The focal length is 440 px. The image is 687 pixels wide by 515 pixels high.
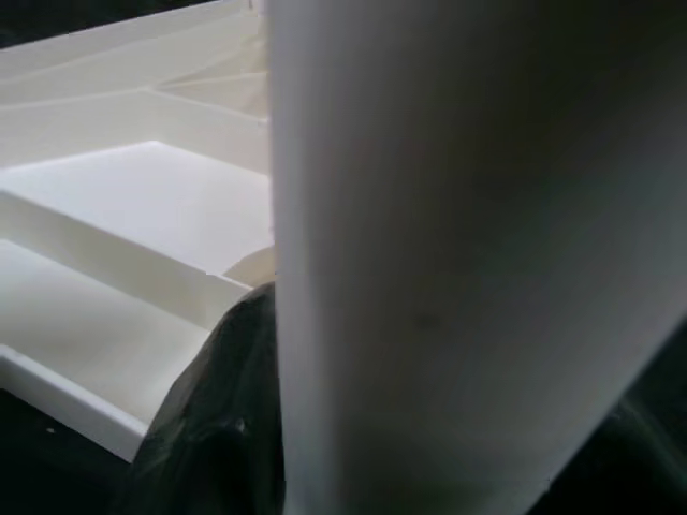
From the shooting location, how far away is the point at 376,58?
0.044 m

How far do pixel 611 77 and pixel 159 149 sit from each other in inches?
9.19

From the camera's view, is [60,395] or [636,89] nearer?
[636,89]

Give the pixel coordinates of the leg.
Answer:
(452, 258)

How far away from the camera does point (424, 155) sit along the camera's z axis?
0.043 m

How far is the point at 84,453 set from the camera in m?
0.116

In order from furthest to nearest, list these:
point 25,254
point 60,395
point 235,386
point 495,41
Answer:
point 25,254
point 60,395
point 235,386
point 495,41

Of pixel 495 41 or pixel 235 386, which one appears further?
pixel 235 386

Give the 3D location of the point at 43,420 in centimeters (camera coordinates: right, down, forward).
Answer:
(-8.3, 4.7, 12.0)

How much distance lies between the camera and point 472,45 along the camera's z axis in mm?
38

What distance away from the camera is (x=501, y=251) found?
4.5 centimetres

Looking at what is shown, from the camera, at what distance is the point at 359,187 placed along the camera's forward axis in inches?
1.91

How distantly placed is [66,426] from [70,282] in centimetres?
6.0

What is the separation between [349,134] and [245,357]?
0.033m

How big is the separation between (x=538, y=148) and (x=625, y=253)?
0.060ft

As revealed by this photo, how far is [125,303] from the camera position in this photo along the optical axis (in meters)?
0.156

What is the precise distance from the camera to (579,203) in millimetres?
44

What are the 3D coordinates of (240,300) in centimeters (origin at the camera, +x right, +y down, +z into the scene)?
(-1.6, 0.8, 6.8)
